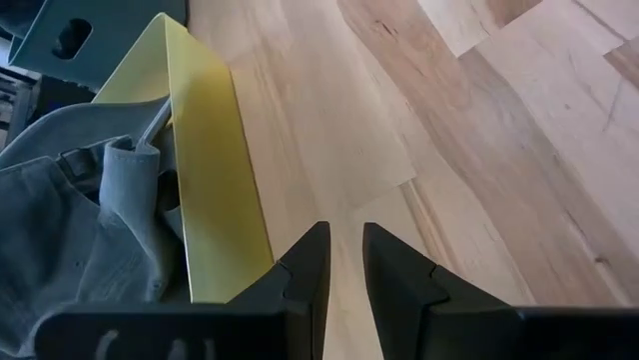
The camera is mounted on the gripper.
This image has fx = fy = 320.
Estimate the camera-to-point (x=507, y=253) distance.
roughly 13.3 cm

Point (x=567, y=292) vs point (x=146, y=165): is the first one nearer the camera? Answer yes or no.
yes

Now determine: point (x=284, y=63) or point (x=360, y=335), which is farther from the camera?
point (x=284, y=63)

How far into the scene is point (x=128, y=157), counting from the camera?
roughly 16.9 cm

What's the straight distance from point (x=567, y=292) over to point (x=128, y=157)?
roughly 20.7 cm

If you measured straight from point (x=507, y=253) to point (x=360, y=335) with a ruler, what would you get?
roughly 8.1 cm

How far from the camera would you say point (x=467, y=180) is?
roughly 14.9 cm

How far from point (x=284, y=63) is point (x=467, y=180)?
roughly 16.1 cm

